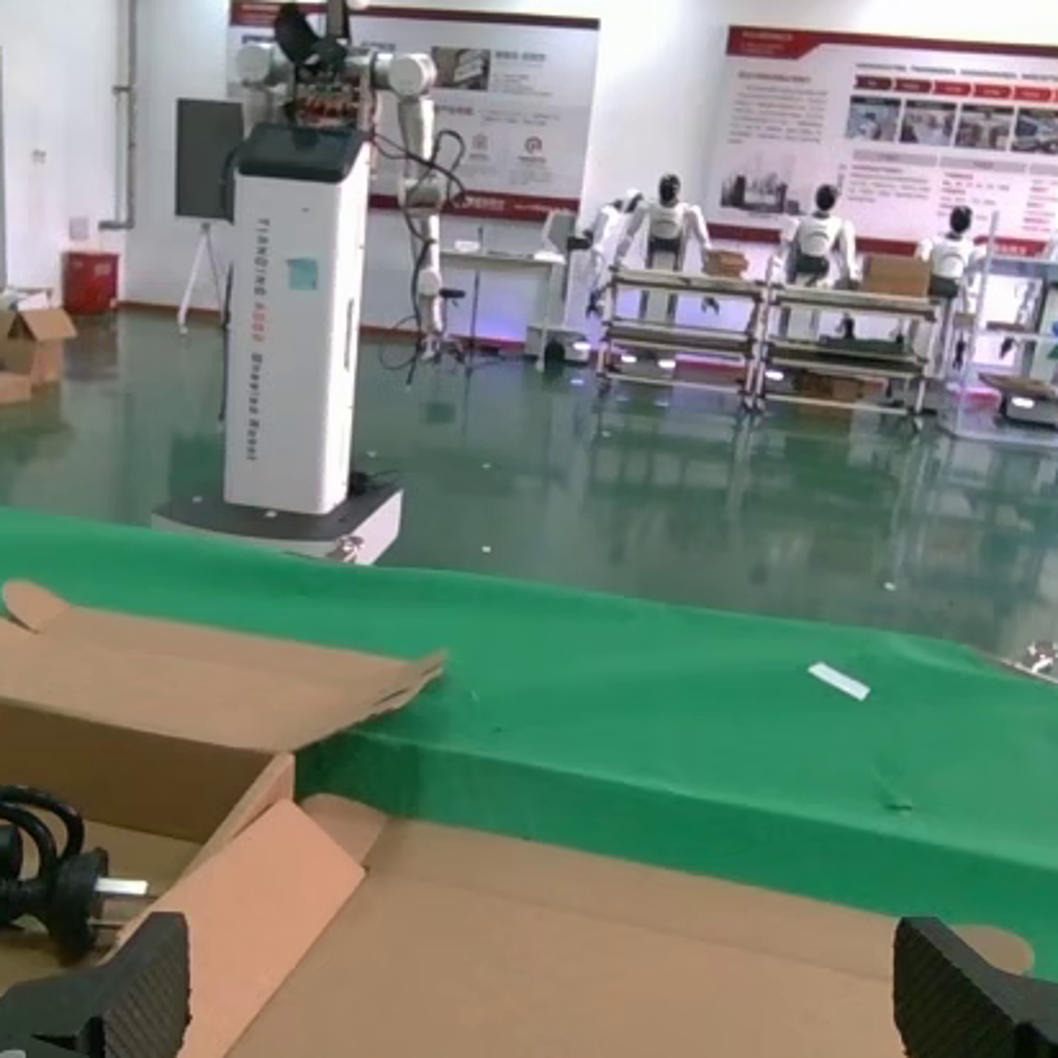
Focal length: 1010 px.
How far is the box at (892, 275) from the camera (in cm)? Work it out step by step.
Actual span ≈ 35.3 cm
Edges: (865, 272), (929, 279)
Span in the image = sqrt((929 - 865)^2 + (279 - 272)^2) = 64 px
Depth = focal length * actual span / span in the image = 1010 * 35.3 / 64 = 557.1 cm
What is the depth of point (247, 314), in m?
2.48
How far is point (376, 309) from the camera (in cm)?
643.0
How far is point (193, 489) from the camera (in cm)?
376.1
